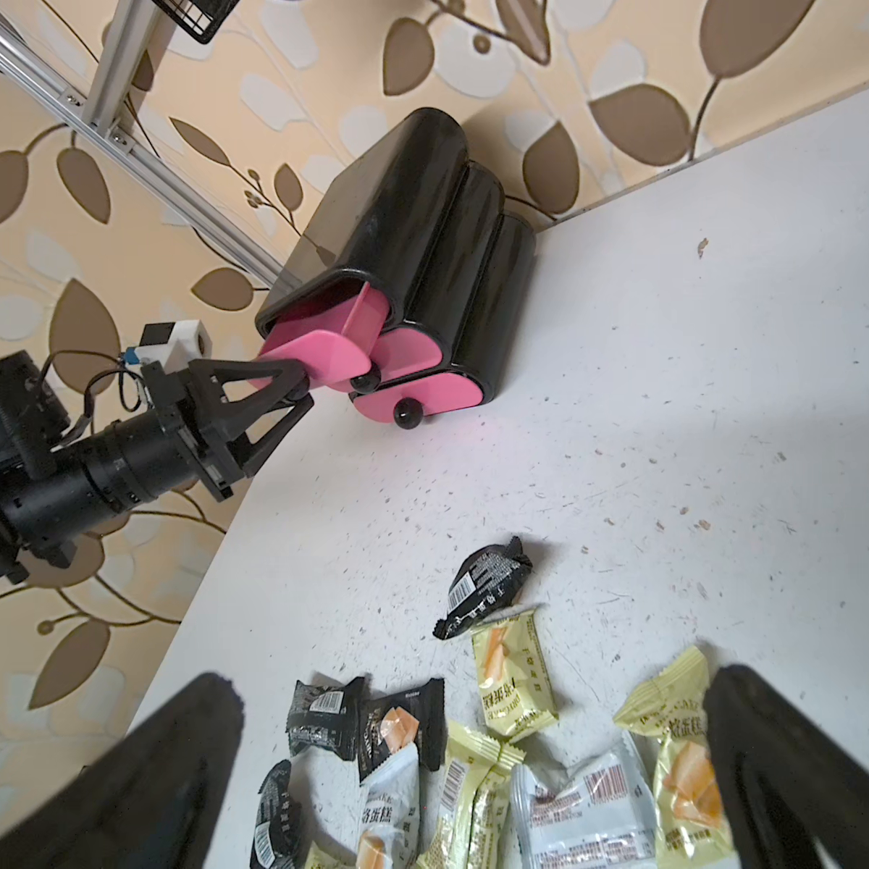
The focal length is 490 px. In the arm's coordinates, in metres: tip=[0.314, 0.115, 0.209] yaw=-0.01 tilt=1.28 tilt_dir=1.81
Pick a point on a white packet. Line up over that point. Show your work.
White packet: at (390, 819)
Where the gripper would land: (755, 809)
Offset right in the picture ≈ -0.203 m
Offset up in the picture ≈ 0.006 m (measured parallel to the ground, though from here the point appears below the landing spot)
Picture right, in the arm's axes = (cos(yaw), sin(yaw)) = (cos(-0.01), sin(-0.01)) = (1.000, -0.010)
Picture up, in the arm's axes = (-sin(yaw), cos(yaw)) = (0.010, 1.000)
Move = offset right × picture right + offset up × picture up = -0.203 × (1.000, -0.010) + 0.006 × (0.010, 1.000) = (-0.203, 0.008) m
Target = tip + move = (0.314, 0.115) + (-0.203, 0.008) = (0.111, 0.123) m
Length of the move = √((-0.203)² + 0.008²) = 0.203 m
Lined up before moving (within 0.02 m)? 0.203 ≥ 0.02, so no
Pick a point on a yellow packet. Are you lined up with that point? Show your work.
Yellow packet: at (516, 689)
Where the gripper would land: (755, 809)
Offset right in the picture ≈ -0.108 m
Offset up in the picture ≈ 0.060 m
Picture right, in the arm's axes = (cos(yaw), sin(yaw)) = (cos(-0.01), sin(-0.01)) = (1.000, -0.010)
Picture up, in the arm's axes = (-sin(yaw), cos(yaw)) = (0.010, 1.000)
Move = offset right × picture right + offset up × picture up = -0.108 × (1.000, -0.010) + 0.060 × (0.010, 1.000) = (-0.107, 0.061) m
Target = tip + move = (0.314, 0.115) + (-0.107, 0.061) = (0.207, 0.176) m
Length of the move = √((-0.107)² + 0.061²) = 0.123 m
Lined up (within 0.02 m)? 0.123 ≥ 0.02, so no
